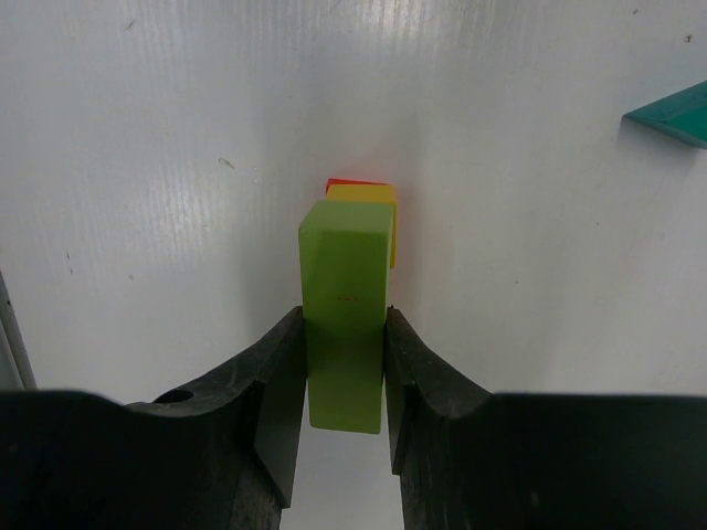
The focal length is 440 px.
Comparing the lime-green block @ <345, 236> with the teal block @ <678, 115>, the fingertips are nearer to the lime-green block.
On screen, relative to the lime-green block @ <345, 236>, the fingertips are lower.
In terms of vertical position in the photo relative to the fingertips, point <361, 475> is further down.
